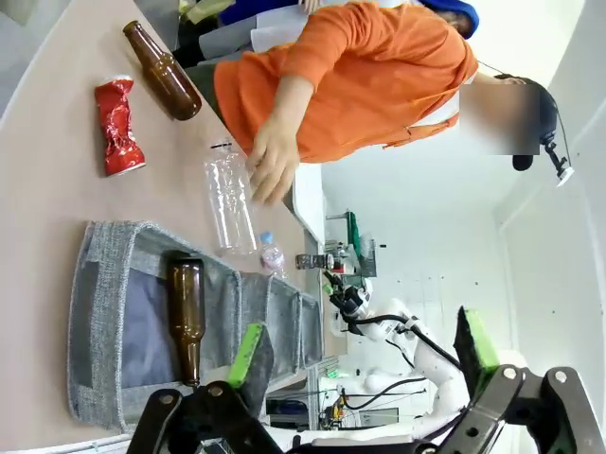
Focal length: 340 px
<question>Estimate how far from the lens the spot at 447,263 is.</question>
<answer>The range from the camera to the spot at 447,263 is 3466 mm.</answer>
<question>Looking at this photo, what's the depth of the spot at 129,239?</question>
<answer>The photo places the spot at 129,239 at a depth of 302 mm.</answer>
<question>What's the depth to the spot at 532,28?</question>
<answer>The range from the camera to the spot at 532,28 is 1668 mm.</answer>
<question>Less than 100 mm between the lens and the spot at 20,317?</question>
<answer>No</answer>
